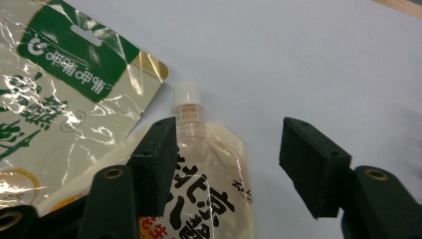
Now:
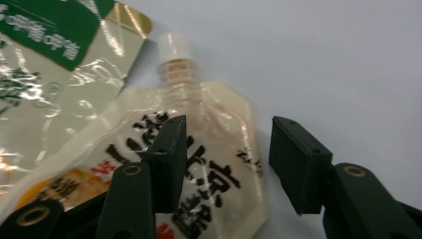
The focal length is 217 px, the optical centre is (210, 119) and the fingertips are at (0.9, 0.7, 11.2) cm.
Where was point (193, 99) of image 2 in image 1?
[199, 136]
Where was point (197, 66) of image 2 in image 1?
[204, 109]
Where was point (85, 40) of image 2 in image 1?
[111, 78]
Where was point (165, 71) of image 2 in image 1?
[179, 112]
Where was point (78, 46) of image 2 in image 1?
[104, 82]
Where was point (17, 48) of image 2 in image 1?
[51, 79]
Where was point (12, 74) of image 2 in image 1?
[43, 101]
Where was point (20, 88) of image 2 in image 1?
[50, 114]
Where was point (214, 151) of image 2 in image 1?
[214, 179]
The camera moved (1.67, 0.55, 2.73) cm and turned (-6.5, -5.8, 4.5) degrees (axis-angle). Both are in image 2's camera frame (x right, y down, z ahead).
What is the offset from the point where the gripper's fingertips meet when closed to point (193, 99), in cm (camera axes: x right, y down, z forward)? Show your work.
In image 1: (199, 136)
Lens distortion: small
With the camera's turn undone = (199, 136) rotated by (6.5, 5.8, -4.5) degrees = (221, 111)
Shift in x = 221 − 193 = 28 px
Pixels from centre = 221 − 210 = 11 px
Depth = (focal length × move right − pixels from centre × move ahead) ÷ shift = (217 × 1.67 − 11 × 2.73) ÷ 28 = (362.39 − 30.03) ÷ 28 = 332.36 ÷ 28 = 11.9 cm
Right of the camera = (x − centre x) × depth ÷ focal length = (193 − 210) × 11.9 ÷ 217 = -0.9 cm
Down from the camera = (y − centre y) × depth ÷ focal length = (99 − 119) × 11.9 ÷ 217 = -1.1 cm
Offset = (right, down, depth) − fingertips = (-0.9, -1.1, 11.9) − (0.9, 0.7, 11.2) = (-1.8, -1.8, 0.7) cm
Between the fingers? maybe
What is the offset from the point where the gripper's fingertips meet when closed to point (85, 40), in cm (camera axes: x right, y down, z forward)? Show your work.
In image 1: (111, 78)
Lens distortion: small
With the camera's turn undone = (111, 78) rotated by (6.5, 5.8, -4.5) degrees = (131, 61)
Shift in x = 131 − 85 = 46 px
Pixels from centre = 131 − 210 = -79 px
Depth = (focal length × move right − pixels from centre × move ahead) ÷ shift = (217 × 1.67 − (-79) × 2.73) ÷ 46 = (362.39 − (-215.67)) ÷ 46 = 578.06 ÷ 46 = 12.6 cm
Right of the camera = (x − centre x) × depth ÷ focal length = (85 − 210) × 12.6 ÷ 217 = -7.3 cm
Down from the camera = (y − centre y) × depth ÷ focal length = (40 − 119) × 12.6 ÷ 217 = -4.6 cm
Offset = (right, down, depth) − fingertips = (-7.3, -4.6, 12.6) − (0.9, 0.7, 11.2) = (-8.2, -5.3, 1.4) cm
Between the fingers? no
